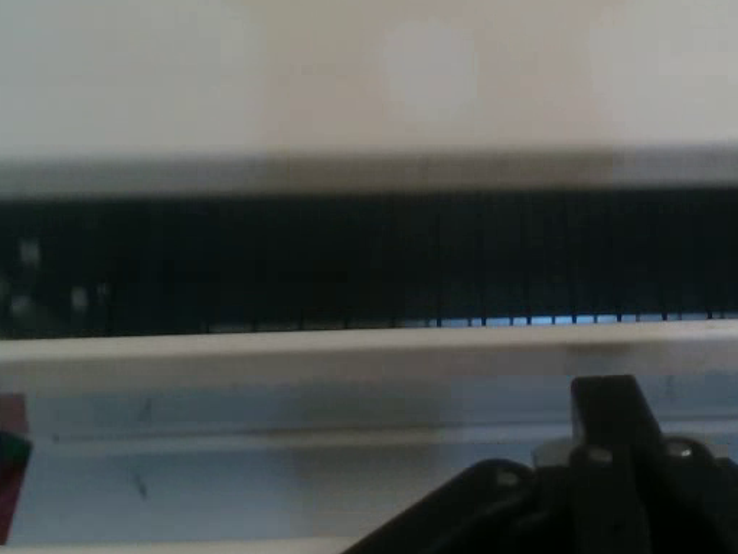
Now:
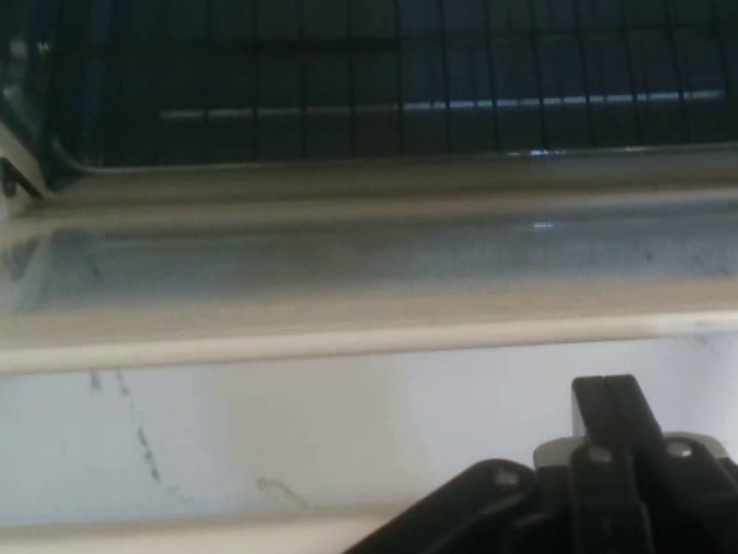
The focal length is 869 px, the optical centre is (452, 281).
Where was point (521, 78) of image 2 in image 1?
[556, 300]
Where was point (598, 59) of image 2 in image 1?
[632, 283]
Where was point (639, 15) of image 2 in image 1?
[672, 238]
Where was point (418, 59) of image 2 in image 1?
[457, 279]
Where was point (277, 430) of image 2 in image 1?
out of view
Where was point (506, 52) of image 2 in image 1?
[542, 273]
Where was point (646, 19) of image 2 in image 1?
[679, 243]
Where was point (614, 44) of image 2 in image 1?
[647, 267]
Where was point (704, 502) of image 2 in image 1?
on the gripper
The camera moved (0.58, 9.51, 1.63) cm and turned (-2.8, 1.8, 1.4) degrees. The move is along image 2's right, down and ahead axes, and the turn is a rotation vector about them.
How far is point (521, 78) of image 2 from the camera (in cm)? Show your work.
In image 1: (556, 300)
Lens distortion: small
Without the rotation = (556, 300) rotated by (2.8, -1.8, -1.4) degrees = (528, 255)
Parallax in y = 255 - 78 = 177 px
Pixels from centre = 255 - 281 = -26 px
Depth = (focal length * move down - pixels from centre * move ahead) / parallax = (869 * 9.51 - (-26) * 1.63) / 177 = (8264.19 - (-42.38)) / 177 = 8306.57 / 177 = 46.9 cm
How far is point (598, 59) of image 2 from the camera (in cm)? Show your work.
In image 1: (632, 283)
Lens distortion: small
Without the rotation = (632, 283) rotated by (2.8, -1.8, -1.4) degrees = (603, 237)
Parallax in y = 237 - 59 = 178 px
Pixels from centre = 237 - 281 = -44 px
Depth = (focal length * move down - pixels from centre * move ahead) / parallax = (869 * 9.51 - (-44) * 1.63) / 178 = (8264.19 - (-71.72)) / 178 = 8335.91 / 178 = 46.8 cm
